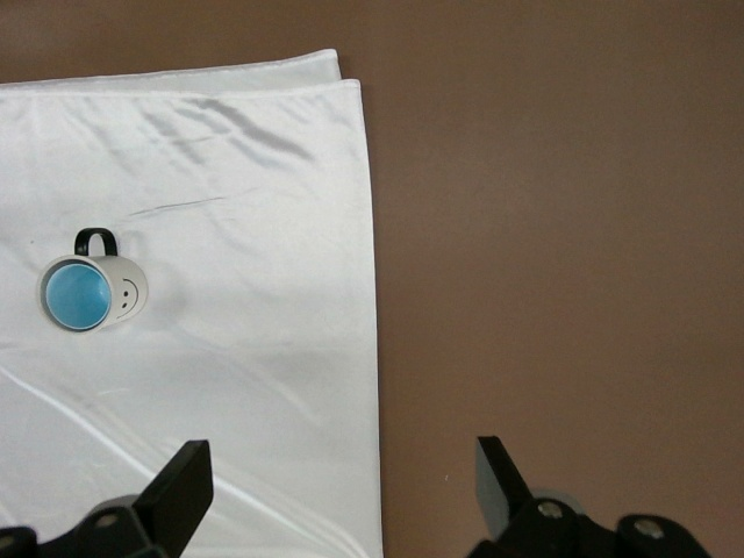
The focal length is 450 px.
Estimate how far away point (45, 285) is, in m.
0.515
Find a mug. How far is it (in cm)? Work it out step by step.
Pixel: (86, 293)
Opposite edges: (65, 257), (116, 322)
Apparent size = sqrt((116 - 65)^2 + (322 - 257)^2) = 83 px
Actual size: about 9.3 cm
Distance from the camera = focal length * actual size / apparent size = 450 * 9.3 / 83 = 50.4 cm
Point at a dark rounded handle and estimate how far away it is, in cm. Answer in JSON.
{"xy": [84, 237], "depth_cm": 53.0}
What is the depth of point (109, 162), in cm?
58.5
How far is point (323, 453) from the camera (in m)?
0.616
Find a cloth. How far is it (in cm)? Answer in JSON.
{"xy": [226, 174], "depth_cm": 58.1}
